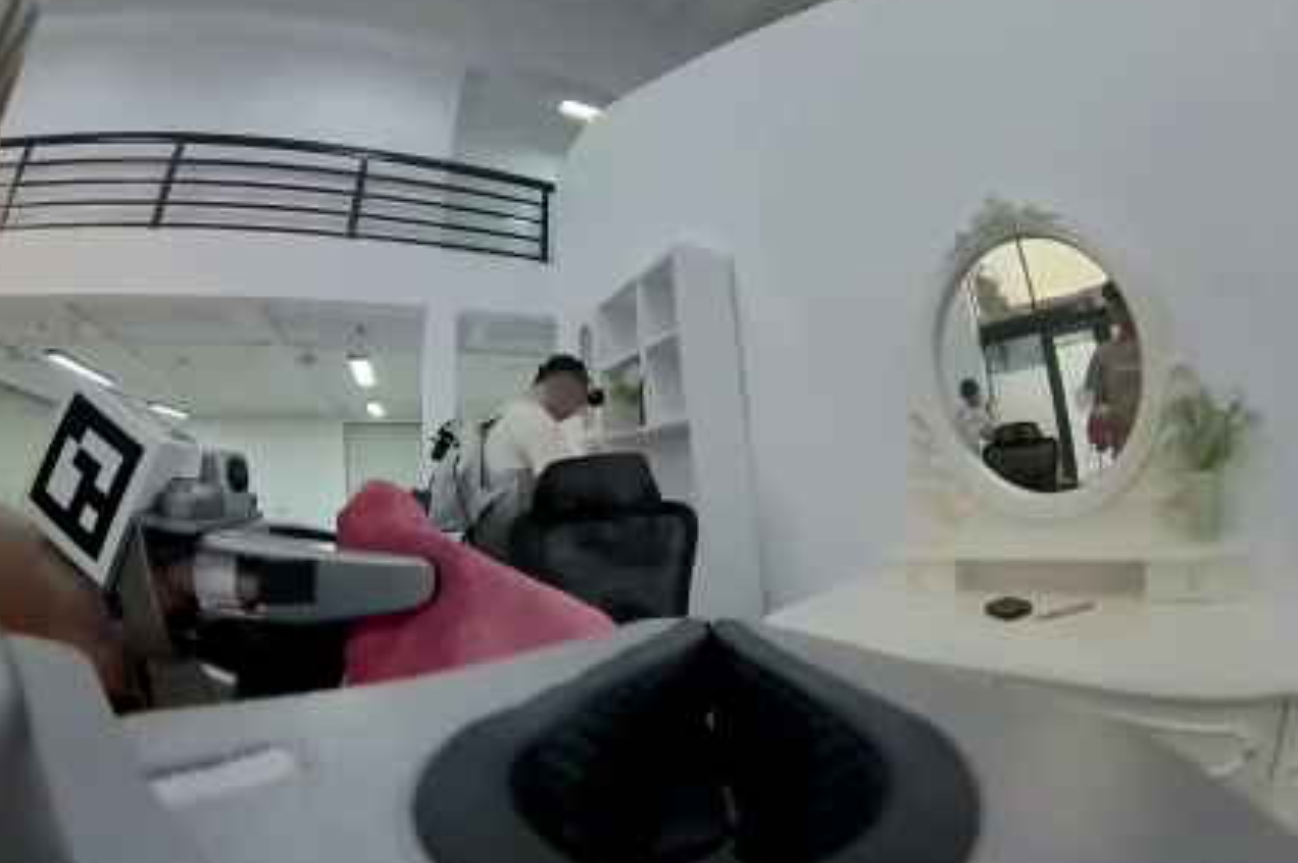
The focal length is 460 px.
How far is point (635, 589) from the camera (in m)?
1.198
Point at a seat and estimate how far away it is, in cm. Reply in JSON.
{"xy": [604, 540], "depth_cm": 125.1}
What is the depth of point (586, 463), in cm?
130.8
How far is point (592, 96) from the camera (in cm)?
397.8
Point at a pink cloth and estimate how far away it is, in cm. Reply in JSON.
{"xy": [488, 616], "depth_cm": 19.5}
